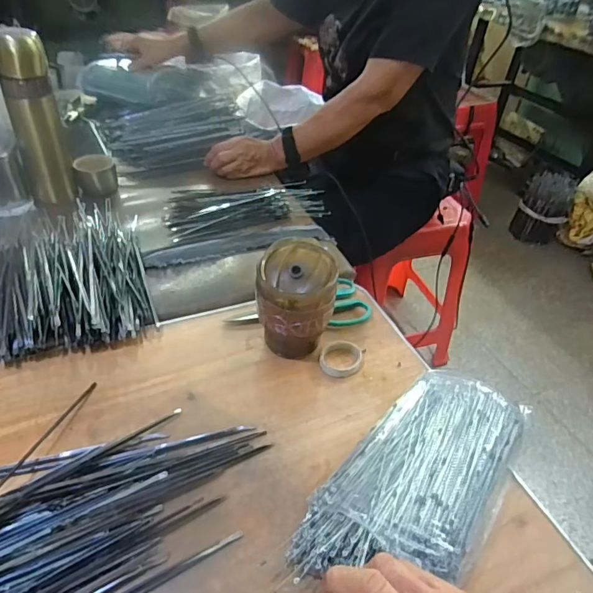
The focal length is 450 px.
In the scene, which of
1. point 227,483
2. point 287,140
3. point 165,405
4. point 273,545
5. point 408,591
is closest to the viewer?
point 408,591

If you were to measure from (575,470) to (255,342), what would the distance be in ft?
3.41

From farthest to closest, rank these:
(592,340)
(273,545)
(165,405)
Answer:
(592,340) → (165,405) → (273,545)

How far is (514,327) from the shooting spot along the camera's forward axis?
5.061 ft

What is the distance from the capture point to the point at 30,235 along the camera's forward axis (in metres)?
0.59

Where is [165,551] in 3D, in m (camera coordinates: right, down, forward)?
(-0.104, 0.201, 0.359)

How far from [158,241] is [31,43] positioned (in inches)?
12.10

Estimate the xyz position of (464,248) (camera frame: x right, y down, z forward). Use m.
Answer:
(0.411, -0.117, 1.114)

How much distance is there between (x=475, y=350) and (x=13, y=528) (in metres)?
1.33

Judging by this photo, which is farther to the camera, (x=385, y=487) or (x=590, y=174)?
(x=590, y=174)

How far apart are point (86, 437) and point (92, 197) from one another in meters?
0.47

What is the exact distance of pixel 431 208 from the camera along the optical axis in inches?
39.54

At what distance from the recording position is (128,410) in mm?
457

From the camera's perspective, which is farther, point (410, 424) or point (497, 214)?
point (497, 214)

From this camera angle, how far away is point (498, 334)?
150.5 cm

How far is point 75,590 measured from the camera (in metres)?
0.33

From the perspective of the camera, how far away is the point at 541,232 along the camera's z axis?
1.98 meters

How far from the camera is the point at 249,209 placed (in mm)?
713

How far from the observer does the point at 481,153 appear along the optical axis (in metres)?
1.93

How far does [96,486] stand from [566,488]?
1.14 metres

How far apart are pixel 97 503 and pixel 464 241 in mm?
965

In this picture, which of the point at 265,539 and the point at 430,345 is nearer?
the point at 265,539

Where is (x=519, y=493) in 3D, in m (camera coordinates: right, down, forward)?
(0.205, 0.180, 0.416)
